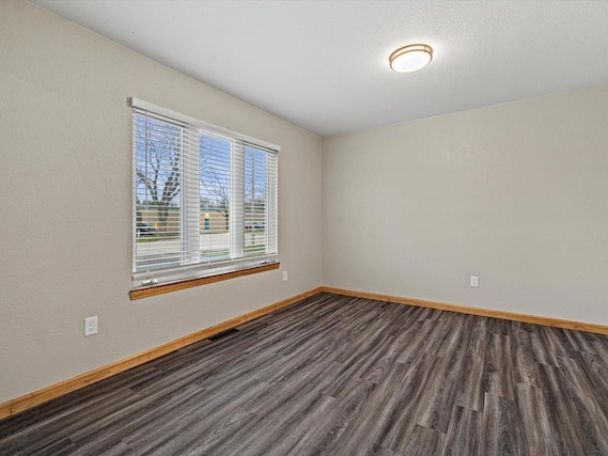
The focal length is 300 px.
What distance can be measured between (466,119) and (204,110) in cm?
297

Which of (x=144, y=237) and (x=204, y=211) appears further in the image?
(x=204, y=211)

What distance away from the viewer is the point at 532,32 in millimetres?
2068

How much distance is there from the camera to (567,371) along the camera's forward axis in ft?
7.25

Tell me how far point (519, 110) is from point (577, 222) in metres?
1.31

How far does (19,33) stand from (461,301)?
453 cm

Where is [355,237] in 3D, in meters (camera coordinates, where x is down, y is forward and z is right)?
(0.14, 4.41, 0.75)

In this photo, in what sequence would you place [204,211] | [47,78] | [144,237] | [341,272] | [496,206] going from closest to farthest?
1. [47,78]
2. [144,237]
3. [204,211]
4. [496,206]
5. [341,272]

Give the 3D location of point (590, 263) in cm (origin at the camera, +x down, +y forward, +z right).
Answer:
(35, 301, 284)

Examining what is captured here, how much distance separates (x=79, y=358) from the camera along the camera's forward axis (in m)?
1.98

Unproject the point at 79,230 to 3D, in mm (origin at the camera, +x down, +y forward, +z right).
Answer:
(14, 1987, -1511)

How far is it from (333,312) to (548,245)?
241 centimetres

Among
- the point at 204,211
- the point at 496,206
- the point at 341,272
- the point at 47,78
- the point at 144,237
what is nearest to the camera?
the point at 47,78

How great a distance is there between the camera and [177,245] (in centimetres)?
261

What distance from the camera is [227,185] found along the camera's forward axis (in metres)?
3.10

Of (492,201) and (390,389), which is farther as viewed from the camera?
(492,201)

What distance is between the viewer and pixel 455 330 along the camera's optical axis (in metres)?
3.03

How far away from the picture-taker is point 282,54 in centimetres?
233

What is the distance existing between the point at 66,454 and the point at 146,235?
1420mm

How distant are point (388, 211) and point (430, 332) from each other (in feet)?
5.61

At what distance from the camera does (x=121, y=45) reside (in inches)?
86.5

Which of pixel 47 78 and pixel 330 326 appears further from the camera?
pixel 330 326

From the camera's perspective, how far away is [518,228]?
3.32 m
